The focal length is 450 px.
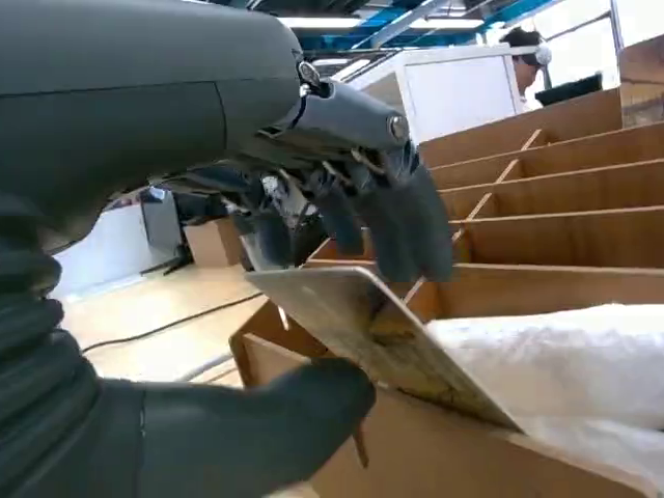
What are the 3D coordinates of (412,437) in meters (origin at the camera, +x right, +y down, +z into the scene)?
(0.023, 0.055, 0.129)

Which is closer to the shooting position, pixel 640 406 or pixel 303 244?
pixel 640 406

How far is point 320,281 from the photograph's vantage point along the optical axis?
0.326 ft

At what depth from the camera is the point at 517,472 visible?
0.099 m

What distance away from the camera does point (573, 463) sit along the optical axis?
0.086m

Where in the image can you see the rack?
(606, 233)

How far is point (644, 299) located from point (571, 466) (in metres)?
0.055

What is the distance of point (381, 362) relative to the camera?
0.120 metres

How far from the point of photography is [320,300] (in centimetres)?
10.9

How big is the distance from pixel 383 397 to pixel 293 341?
12.8 centimetres

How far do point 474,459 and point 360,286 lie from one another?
0.187 ft

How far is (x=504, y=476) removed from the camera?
4.06 inches

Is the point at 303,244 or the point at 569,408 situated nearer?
the point at 569,408

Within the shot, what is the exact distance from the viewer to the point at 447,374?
0.334 feet

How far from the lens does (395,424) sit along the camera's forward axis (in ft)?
0.442

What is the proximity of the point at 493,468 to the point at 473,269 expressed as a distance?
7.6cm

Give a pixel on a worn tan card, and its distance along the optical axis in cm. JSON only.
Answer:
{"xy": [379, 340], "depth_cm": 10.9}

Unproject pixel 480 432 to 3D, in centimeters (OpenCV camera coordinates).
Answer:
(3.6, 4.4, 10.5)
